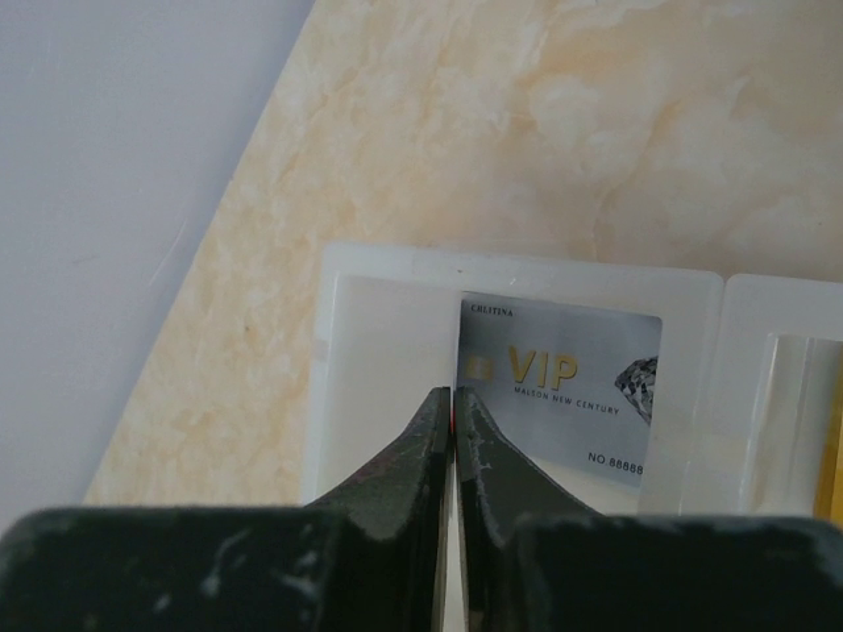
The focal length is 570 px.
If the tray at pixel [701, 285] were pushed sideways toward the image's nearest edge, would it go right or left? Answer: right
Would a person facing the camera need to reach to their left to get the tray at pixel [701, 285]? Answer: yes
